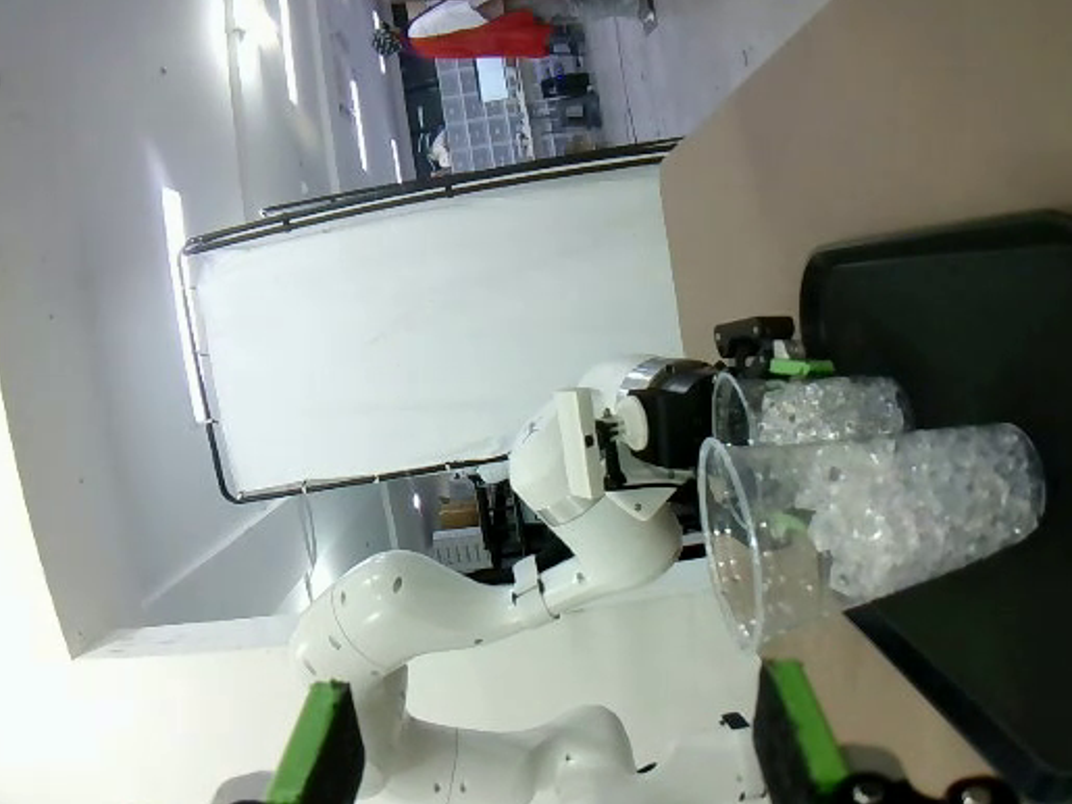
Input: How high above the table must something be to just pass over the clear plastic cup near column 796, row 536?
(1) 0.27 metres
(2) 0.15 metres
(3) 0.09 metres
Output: 2
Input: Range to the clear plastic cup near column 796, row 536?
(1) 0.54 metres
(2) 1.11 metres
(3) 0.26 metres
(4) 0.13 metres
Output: 3
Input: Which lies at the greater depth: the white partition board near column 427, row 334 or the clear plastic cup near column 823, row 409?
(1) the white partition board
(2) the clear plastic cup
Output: 1
